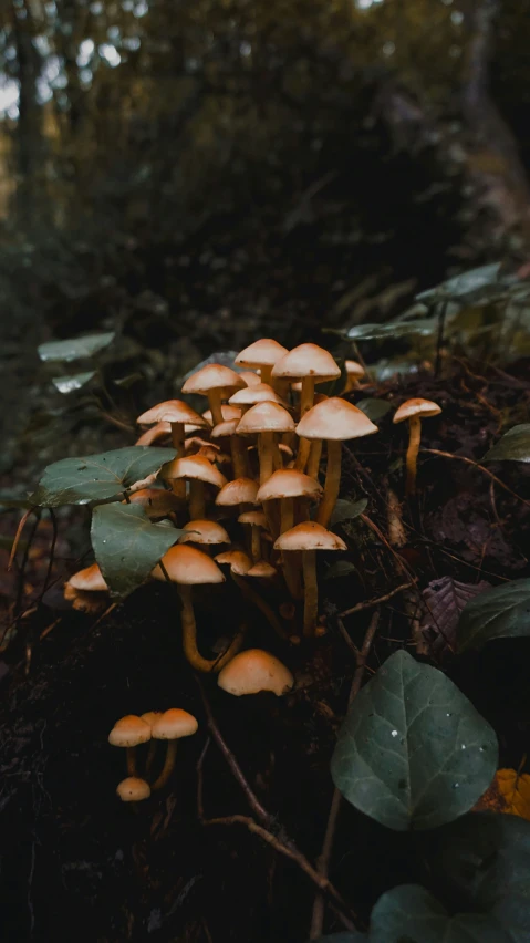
narrower than 7.4cm, the mushroom at <334, 433>? -> yes
Is the large ivy leaf at <413, 748>'s width under 4cm? -> no
Give me the range from the camera to the mushroom stem at <303, 410>. Measure in centimetres. Just the number. -> 30.9
Whats the length of the small mushroom at <414, 433>
Measure in centimetres. Just the number. -> 4.8
Is the small mushroom at <414, 433> or the mushroom at <334, 433> the nearer one? -> mushroom
